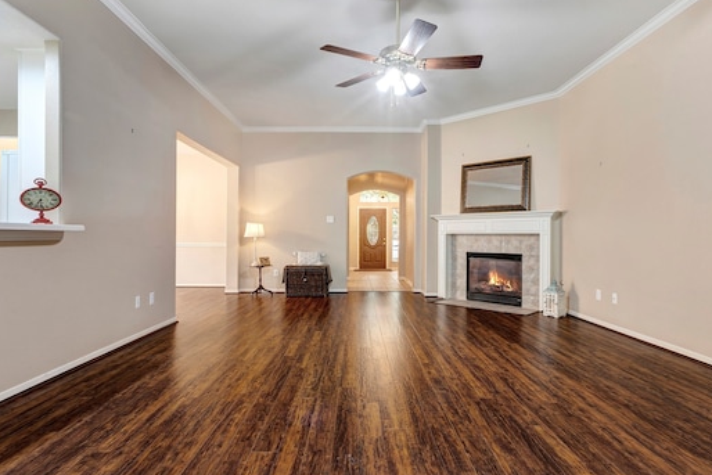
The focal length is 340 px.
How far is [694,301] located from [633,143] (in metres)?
1.63

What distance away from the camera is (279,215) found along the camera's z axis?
6351 mm

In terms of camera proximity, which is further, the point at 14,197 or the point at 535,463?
the point at 14,197

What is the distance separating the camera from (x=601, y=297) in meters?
4.06

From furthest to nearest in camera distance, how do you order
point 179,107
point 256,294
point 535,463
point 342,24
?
point 256,294, point 179,107, point 342,24, point 535,463

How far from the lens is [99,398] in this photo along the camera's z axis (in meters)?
2.17

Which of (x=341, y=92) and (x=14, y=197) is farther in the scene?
(x=341, y=92)

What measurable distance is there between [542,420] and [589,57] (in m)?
3.96

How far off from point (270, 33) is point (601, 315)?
15.7 ft

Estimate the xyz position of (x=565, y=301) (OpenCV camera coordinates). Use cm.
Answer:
(281, 85, 463)

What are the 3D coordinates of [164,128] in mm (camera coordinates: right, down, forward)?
(-2152, -1227, 3789)

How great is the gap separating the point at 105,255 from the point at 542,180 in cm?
539

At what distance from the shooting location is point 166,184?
3860 millimetres

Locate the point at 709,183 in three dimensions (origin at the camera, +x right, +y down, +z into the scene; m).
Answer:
(2.87, -0.44, 2.80)

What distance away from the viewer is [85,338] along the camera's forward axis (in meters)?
2.69

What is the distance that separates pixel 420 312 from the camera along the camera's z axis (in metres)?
4.77

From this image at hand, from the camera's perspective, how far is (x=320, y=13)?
3.01 metres

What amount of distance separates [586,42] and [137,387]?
5.11 meters

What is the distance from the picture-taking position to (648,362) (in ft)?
9.50

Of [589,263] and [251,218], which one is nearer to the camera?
[589,263]

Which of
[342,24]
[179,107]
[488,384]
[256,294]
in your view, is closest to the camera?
[488,384]

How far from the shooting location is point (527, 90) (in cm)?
477

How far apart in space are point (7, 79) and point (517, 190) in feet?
18.9
